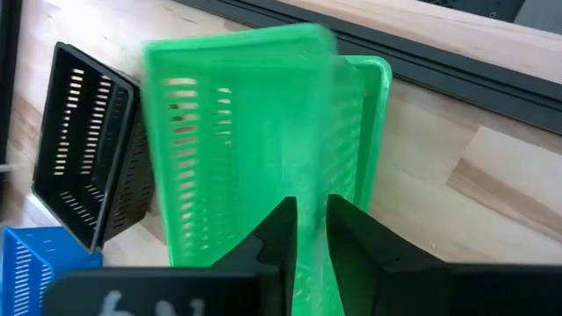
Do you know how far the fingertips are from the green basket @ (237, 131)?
0.104 m in a straight line.
